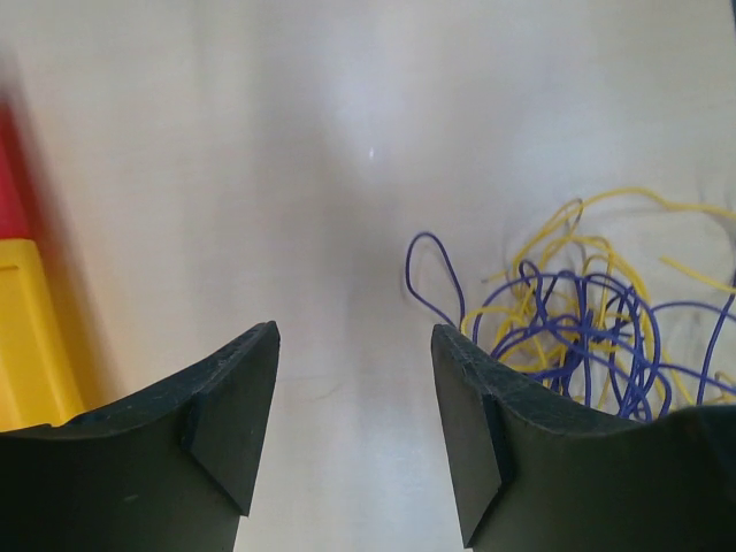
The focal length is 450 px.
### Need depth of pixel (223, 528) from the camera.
It's roughly 9.5 cm from the lens.

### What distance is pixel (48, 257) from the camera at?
26.7 cm or so.

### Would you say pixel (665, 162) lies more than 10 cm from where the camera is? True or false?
True.

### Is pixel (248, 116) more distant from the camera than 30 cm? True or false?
False.

